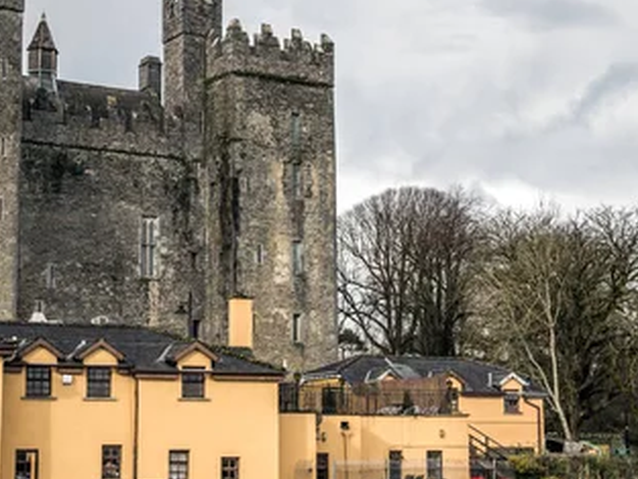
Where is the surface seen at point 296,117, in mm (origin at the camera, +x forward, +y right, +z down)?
(47255, -877, -4766)

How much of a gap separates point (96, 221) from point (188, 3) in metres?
9.81

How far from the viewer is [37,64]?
154 feet

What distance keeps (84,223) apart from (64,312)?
3494 millimetres

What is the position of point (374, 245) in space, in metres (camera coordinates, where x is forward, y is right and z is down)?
(64.64, 2.88, 0.32)

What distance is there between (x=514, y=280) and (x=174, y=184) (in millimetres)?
13349

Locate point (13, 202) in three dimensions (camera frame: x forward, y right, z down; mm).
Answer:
(40211, -10300, -1231)

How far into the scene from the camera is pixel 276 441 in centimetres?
3068

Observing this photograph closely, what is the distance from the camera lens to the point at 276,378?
3114cm

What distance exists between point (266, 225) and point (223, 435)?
16.6m

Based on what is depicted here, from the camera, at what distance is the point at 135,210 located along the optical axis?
45.2 meters

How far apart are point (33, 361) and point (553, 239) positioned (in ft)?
77.0

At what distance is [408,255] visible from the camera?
61.4 meters

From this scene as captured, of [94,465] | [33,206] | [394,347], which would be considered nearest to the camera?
[94,465]

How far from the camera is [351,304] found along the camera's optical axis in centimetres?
6351

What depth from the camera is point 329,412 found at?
3408cm

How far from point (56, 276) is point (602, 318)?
20.3 metres

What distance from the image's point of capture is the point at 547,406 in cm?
4935

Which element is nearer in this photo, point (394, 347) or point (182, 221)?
point (182, 221)

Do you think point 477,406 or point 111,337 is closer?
point 111,337

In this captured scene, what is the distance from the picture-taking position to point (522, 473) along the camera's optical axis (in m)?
35.1

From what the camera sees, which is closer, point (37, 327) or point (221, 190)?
point (37, 327)

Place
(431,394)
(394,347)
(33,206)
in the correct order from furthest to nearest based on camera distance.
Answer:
(394,347) > (33,206) > (431,394)
